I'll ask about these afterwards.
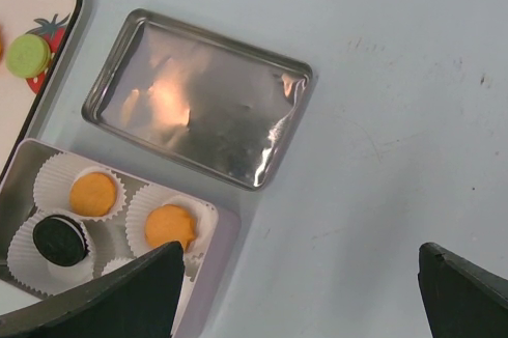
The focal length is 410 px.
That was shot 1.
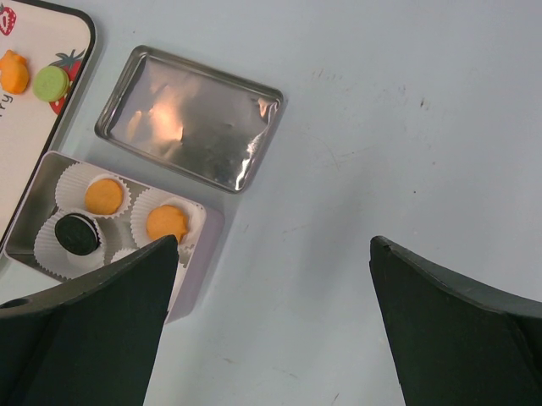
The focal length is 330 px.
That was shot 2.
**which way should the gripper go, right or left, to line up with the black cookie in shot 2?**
Left.

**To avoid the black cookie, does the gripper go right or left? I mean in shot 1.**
Right.

